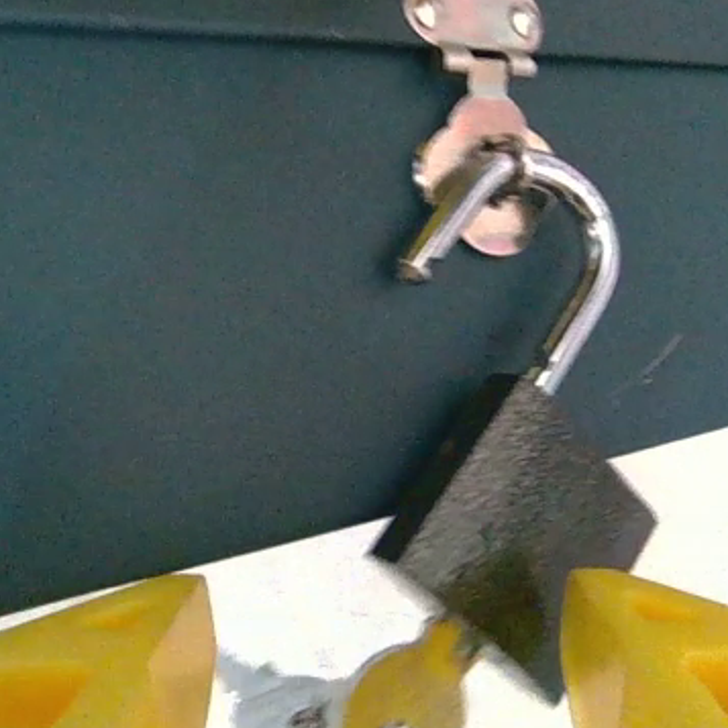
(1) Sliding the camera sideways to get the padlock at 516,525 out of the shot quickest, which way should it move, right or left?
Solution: left
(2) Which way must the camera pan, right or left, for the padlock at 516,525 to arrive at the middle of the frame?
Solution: right
